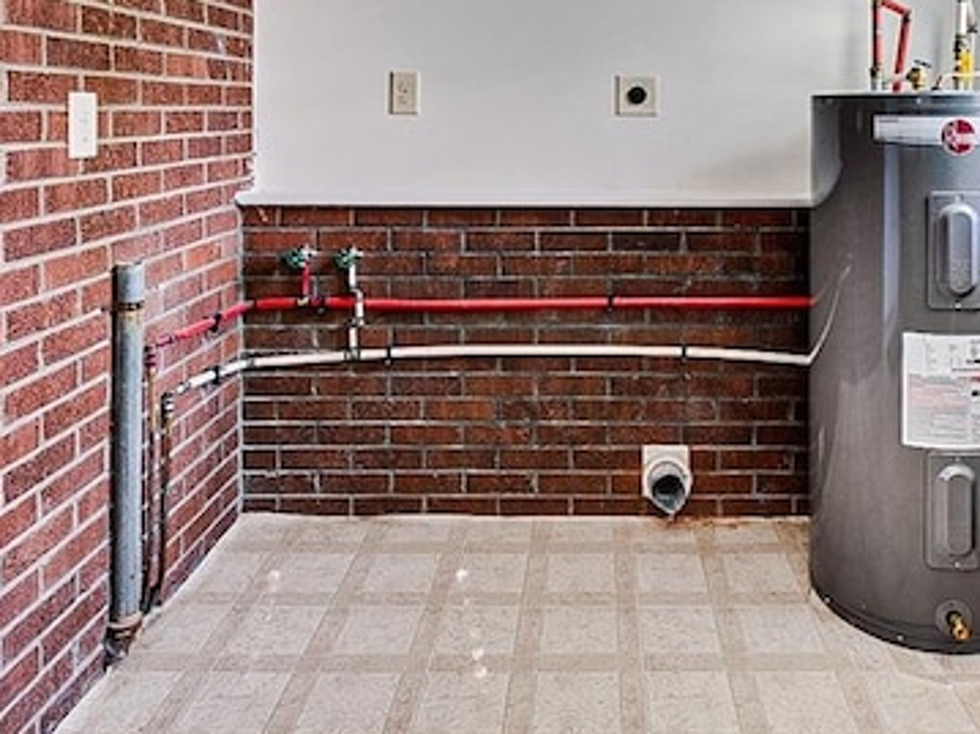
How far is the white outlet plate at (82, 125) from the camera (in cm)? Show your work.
Endpoints: (83, 91), (82, 159)
Physical span ≈ 13.3 cm
Apparent span = √((83 - 82)² + (159 - 91)²) = 68 px
Focal length ≈ 1080 px
Depth = focal length · physical span / apparent span = 1080 · 13.3 / 68 = 211.2 cm
